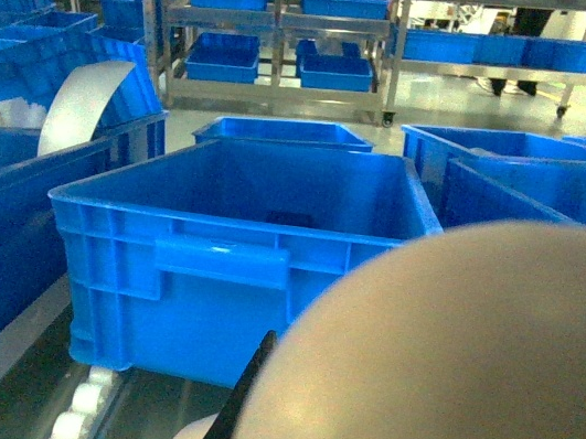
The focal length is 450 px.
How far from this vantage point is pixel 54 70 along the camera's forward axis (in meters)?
0.739

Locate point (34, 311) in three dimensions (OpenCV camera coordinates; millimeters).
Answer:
(-263, 94, 440)

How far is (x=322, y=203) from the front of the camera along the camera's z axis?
2.482 ft

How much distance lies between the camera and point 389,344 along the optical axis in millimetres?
59

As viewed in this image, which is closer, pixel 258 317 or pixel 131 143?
pixel 258 317

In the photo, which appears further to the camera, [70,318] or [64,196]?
[70,318]

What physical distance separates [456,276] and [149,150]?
90.9 centimetres

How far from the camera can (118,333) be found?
0.376 m

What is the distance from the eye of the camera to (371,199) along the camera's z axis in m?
0.723

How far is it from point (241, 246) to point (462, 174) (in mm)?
442

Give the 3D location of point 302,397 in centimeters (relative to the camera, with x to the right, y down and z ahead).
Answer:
(0.1, 2.5, 6.1)

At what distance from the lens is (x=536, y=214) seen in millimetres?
453

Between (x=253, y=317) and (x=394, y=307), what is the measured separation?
0.995ft

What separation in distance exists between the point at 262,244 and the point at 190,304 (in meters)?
0.081

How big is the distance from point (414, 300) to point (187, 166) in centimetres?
58.3

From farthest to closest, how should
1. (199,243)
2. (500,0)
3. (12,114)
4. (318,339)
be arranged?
(500,0) > (12,114) > (199,243) > (318,339)

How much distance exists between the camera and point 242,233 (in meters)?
0.327

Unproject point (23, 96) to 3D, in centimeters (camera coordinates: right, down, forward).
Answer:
(-44.9, -20.6, 73.4)

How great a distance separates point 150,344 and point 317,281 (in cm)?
15.8

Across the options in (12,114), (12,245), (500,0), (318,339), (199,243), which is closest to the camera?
(318,339)

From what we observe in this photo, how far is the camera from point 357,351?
0.199 ft

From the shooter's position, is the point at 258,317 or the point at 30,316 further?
the point at 30,316

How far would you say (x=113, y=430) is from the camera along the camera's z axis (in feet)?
1.208
